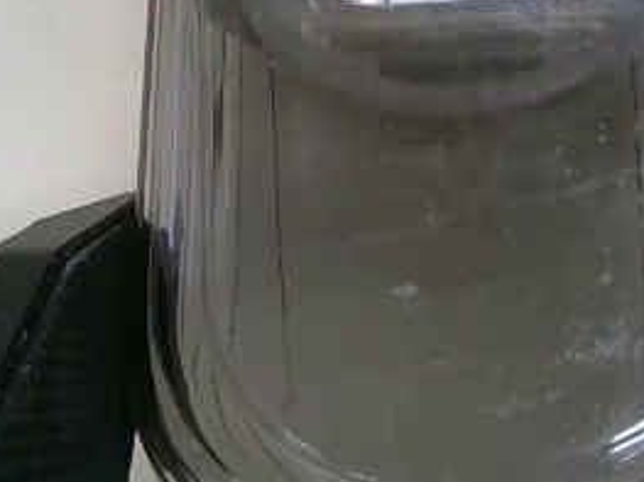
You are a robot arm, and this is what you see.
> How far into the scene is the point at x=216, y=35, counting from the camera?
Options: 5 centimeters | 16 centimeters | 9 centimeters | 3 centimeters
9 centimeters
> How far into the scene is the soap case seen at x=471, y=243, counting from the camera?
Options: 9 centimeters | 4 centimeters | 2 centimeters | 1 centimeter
9 centimeters
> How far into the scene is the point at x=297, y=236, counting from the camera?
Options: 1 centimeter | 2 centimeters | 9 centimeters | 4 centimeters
9 centimeters
